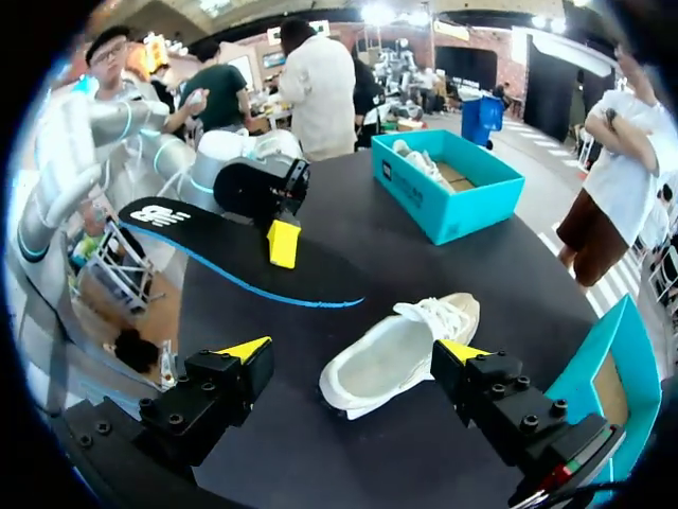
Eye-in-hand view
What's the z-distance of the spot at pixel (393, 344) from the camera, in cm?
29.0 centimetres
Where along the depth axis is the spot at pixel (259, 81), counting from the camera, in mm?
3926 millimetres
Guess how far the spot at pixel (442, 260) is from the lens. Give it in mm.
464 millimetres
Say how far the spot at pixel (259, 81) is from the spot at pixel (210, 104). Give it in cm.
454.7 centimetres
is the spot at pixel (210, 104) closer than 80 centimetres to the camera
nope
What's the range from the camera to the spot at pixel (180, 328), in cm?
39.3 centimetres
